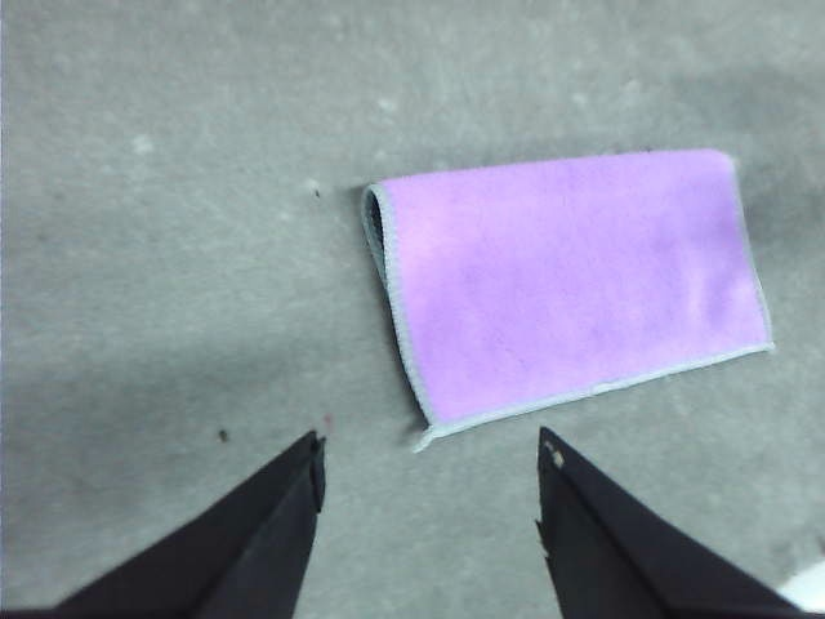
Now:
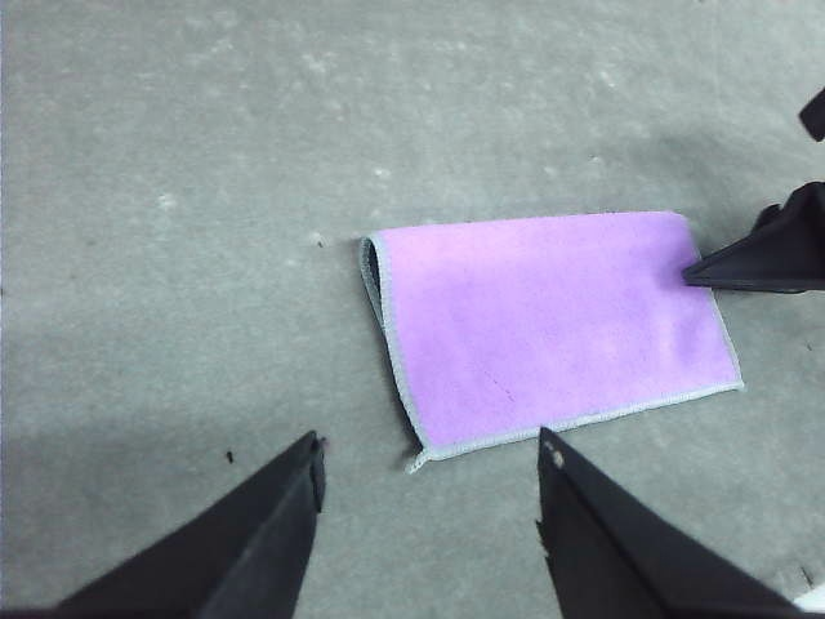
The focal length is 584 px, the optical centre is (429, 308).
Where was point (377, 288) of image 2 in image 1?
[380, 246]
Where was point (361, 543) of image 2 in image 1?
[363, 524]
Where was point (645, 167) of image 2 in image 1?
[686, 92]
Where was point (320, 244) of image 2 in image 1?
[317, 193]
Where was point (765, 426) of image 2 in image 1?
[792, 389]
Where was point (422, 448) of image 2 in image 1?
[427, 425]
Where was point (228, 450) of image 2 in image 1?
[221, 429]
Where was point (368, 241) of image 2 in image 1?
[370, 194]
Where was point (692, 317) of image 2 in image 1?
[725, 272]
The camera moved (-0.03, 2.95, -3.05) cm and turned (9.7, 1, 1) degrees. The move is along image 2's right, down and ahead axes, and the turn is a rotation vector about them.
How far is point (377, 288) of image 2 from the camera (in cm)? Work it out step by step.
Same point in image 1: (380, 246)
Lens distortion: small
Without the rotation = (380, 246) rotated by (-9.7, -1, -1) degrees = (370, 346)
Disparity in y = 346 - 288 = 58 px
Pixels from centre = 346 - 308 = 38 px
Depth = (focal length * move down - pixels from centre * move ahead) / disparity = (584 * 2.95 - 38 * (-3.05)) / 58 = (1722.8 - (-115.9)) / 58 = 1838.7 / 58 = 31.7 cm
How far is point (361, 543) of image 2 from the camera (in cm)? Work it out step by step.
Same point in image 1: (363, 524)
Lens distortion: small
Without the rotation = (363, 524) rotated by (-9.7, -1, -1) degrees = (352, 647)
Disparity in y = 647 - 543 = 104 px
Pixels from centre = 647 - 308 = 339 px
Depth = (focal length * move down - pixels from centre * move ahead) / disparity = (584 * 2.95 - 339 * (-3.05)) / 104 = (1722.8 - (-1033.95)) / 104 = 2756.75 / 104 = 26.5 cm
